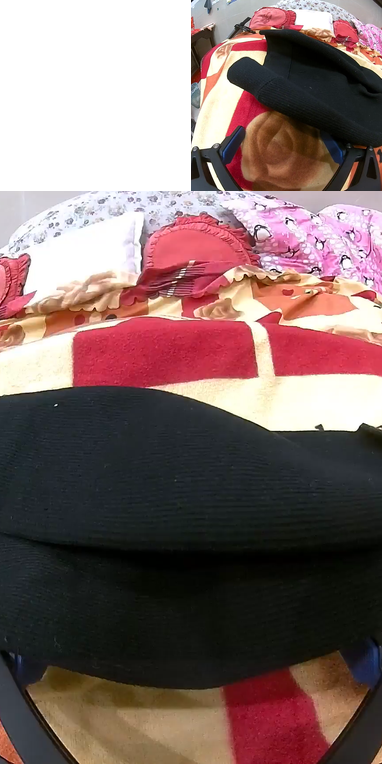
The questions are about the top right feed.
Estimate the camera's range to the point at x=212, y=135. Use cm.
11.1 cm from the camera.

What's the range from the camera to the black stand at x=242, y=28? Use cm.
Estimated at 47.9 cm.

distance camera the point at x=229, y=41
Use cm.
Close to 43.9 cm.

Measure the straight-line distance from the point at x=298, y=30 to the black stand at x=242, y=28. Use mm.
I get 411 mm.

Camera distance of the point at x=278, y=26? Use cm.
The camera is 57.2 cm from the point at x=278, y=26.

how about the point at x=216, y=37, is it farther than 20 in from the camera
Yep.

